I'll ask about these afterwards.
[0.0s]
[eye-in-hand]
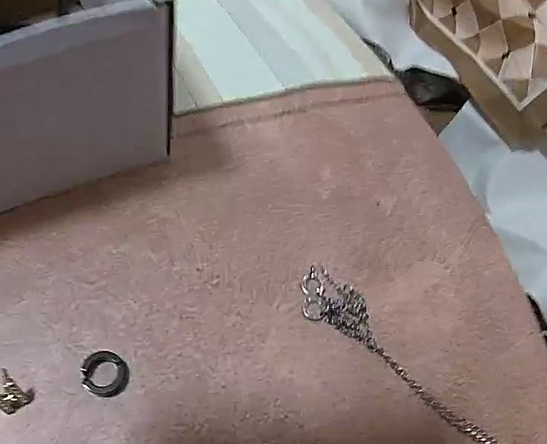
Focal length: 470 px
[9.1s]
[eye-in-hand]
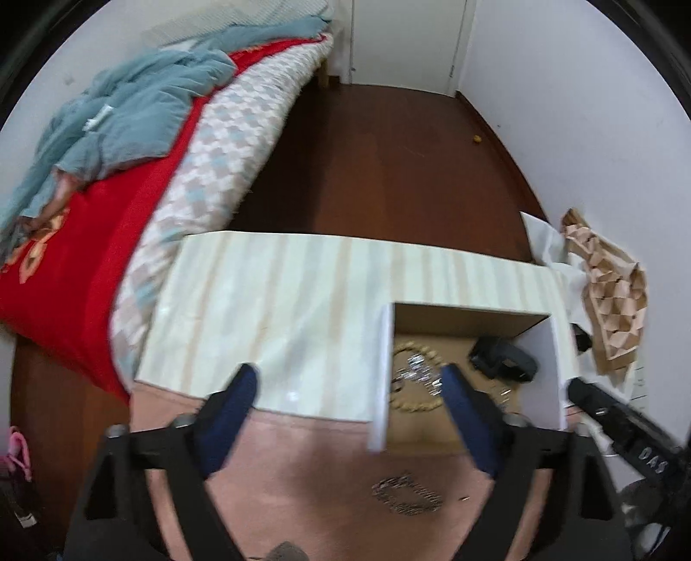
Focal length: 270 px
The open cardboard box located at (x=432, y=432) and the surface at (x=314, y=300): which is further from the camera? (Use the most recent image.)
The surface at (x=314, y=300).
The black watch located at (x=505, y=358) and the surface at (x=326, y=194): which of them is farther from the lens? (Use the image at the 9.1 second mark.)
The surface at (x=326, y=194).
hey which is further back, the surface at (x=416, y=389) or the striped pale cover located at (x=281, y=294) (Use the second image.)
The striped pale cover located at (x=281, y=294).
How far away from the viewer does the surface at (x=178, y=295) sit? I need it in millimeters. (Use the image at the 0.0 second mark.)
~146 mm.
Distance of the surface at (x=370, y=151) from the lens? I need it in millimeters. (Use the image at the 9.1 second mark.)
~1148 mm.
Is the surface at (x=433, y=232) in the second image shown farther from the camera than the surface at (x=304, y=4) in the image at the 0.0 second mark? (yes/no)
Yes.
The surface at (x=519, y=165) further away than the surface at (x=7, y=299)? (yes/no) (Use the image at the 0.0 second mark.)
Yes.
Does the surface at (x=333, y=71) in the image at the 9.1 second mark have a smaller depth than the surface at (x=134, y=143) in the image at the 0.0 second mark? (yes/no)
No.
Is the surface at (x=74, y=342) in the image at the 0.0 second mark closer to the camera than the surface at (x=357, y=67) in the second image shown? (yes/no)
Yes.
